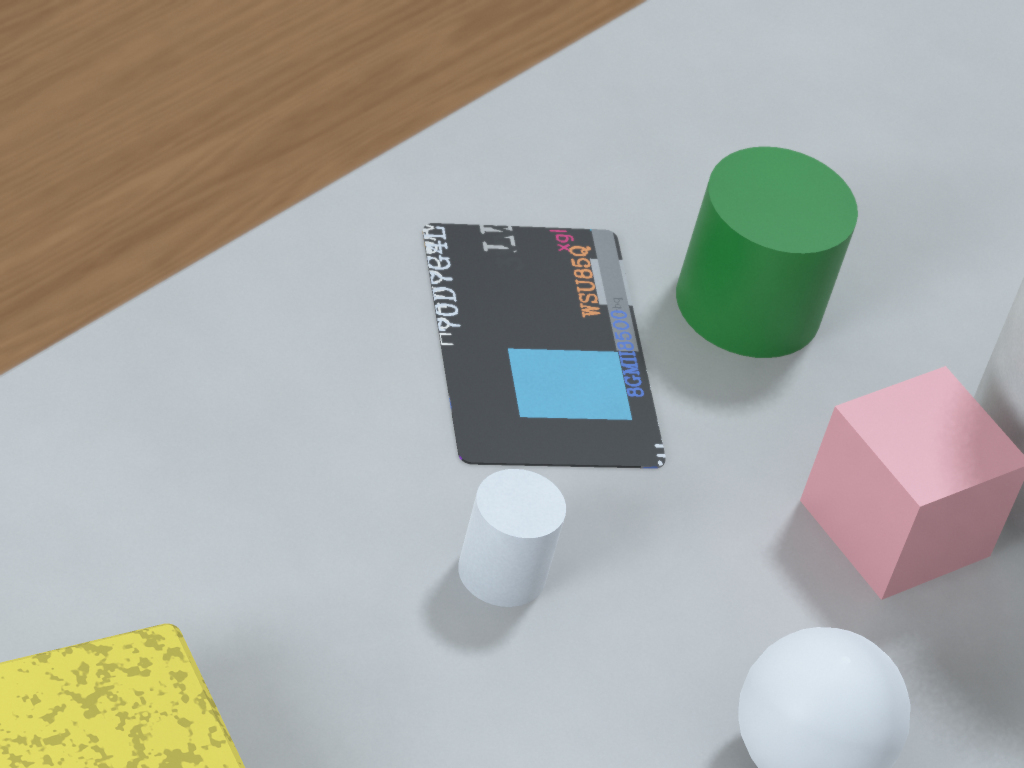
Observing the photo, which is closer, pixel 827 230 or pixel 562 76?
pixel 827 230

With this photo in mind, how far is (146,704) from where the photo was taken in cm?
70.8

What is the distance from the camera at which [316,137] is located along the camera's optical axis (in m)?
2.218

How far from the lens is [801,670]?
73.2 cm

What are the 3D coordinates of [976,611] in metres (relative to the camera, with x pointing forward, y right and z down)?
(0.805, 0.116, 0.057)

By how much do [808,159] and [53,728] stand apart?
0.270m

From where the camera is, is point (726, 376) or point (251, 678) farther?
point (726, 376)

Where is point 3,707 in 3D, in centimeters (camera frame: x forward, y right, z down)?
(70.0, -11.1, 7.0)

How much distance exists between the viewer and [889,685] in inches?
28.92

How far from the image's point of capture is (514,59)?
231.3cm

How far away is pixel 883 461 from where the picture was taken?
0.784 meters

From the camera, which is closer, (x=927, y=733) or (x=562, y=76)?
(x=927, y=733)

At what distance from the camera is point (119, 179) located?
2.154m

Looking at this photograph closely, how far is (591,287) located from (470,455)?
0.073 metres

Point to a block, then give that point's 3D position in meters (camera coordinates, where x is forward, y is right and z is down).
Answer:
[913,481], at (0.781, 0.098, 0.024)

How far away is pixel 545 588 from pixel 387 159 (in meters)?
0.153

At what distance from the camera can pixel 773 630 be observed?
788mm

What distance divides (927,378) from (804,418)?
45 millimetres

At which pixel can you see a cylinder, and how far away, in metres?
[765,251], 0.825 metres
